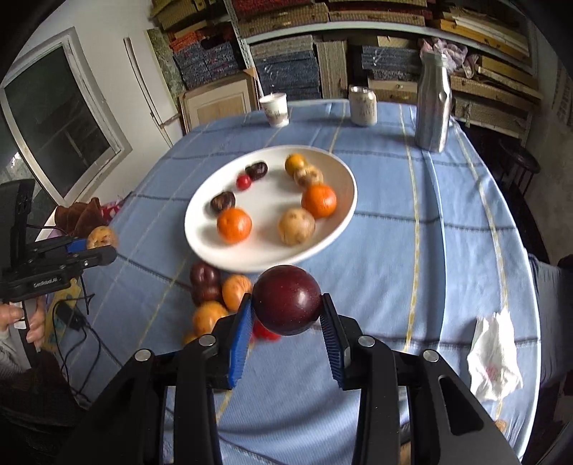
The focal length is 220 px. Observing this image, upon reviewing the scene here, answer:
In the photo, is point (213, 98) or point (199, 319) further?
point (213, 98)

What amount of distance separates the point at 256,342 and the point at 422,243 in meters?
0.234

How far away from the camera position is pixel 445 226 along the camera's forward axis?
0.250 m

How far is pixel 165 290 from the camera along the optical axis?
0.289 m

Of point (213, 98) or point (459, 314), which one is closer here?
point (459, 314)

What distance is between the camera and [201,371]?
0.061 m

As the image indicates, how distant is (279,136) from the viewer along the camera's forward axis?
1.629 feet

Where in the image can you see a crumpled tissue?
(494,361)

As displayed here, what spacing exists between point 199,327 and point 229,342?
0.491 feet

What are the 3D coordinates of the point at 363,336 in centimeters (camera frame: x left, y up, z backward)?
(-3.1, -3.8, -8.1)

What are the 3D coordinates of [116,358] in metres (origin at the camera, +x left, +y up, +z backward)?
(0.265, -0.177, -0.229)

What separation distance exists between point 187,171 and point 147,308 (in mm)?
360

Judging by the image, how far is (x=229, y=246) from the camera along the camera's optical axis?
29.7cm

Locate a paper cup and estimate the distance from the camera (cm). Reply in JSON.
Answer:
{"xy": [275, 109], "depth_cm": 49.1}

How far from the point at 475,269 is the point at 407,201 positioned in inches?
5.63

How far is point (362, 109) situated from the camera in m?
0.414

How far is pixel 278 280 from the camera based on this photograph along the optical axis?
11.0 centimetres

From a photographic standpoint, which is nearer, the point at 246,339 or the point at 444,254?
the point at 246,339

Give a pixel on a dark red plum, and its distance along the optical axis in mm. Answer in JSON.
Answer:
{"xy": [287, 299], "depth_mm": 104}

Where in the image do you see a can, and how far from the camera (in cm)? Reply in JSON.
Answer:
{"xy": [362, 106], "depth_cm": 40.7}

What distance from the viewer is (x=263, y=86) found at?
1190 mm

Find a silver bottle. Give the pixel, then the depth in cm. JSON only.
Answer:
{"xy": [432, 104], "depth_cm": 28.1}
